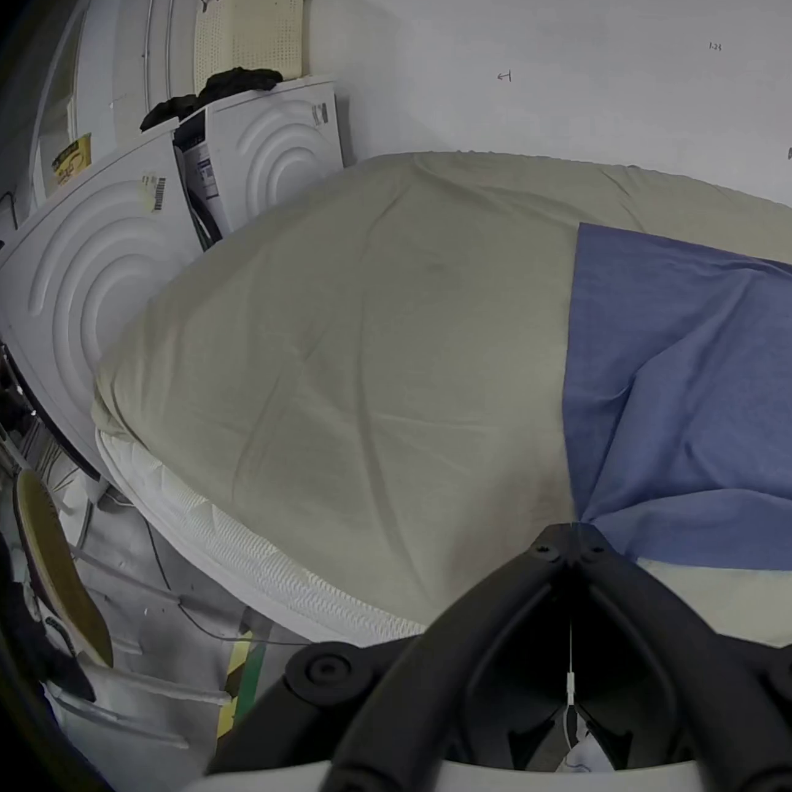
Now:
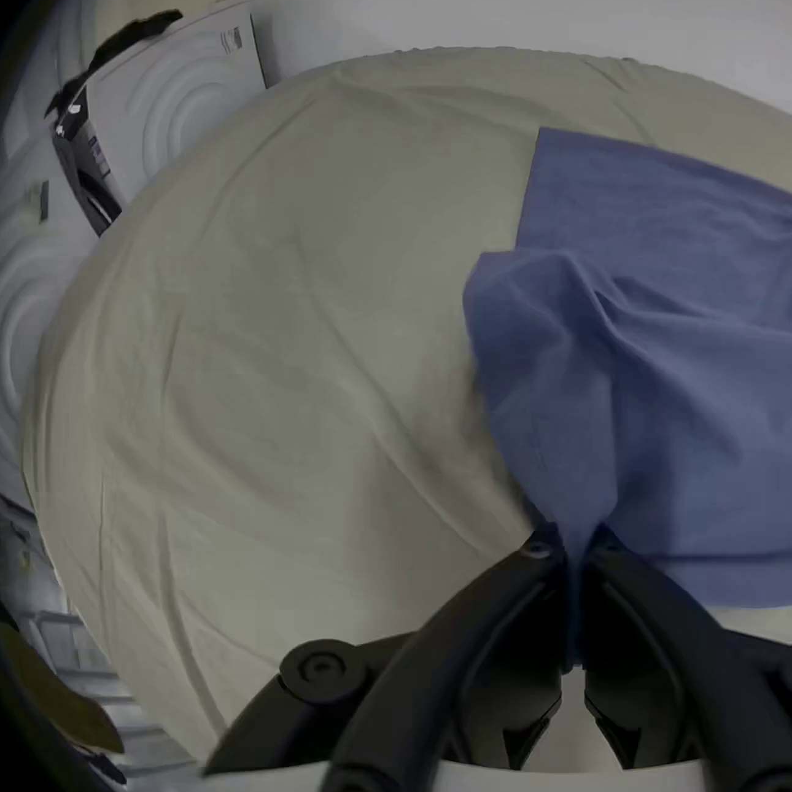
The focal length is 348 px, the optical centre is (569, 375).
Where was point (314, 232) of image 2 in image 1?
[460, 263]
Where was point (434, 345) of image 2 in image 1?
[543, 310]
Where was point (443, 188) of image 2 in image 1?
[532, 250]
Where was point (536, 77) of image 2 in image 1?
[569, 186]
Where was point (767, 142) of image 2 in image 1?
[728, 223]
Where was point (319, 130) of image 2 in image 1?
[430, 207]
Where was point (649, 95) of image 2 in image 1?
[646, 198]
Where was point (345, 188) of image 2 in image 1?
[471, 244]
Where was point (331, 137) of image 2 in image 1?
[444, 214]
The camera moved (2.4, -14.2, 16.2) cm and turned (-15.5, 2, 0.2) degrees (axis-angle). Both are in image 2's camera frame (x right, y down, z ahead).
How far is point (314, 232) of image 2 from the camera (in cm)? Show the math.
Match in image 1: (460, 263)
Lens distortion: too large to triangulate
Estimated depth ~ 18.0 cm
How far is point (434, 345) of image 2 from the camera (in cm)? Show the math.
Match in image 1: (543, 310)
Lens distortion: small
Without the rotation = (543, 310) rotated by (15.5, -2, -0.2) degrees = (527, 204)
Shift in y = 204 - 345 = -141 px
Pixels from centre = 204 - 375 = -171 px
Depth = (focal length * move down - pixels from centre * move ahead) / shift = (348 * (-14.2) - (-171) * 16.2) / (-141) = (-4941.6 - (-2770.2)) / (-141) = -2171.4 / (-141) = 15.4 cm
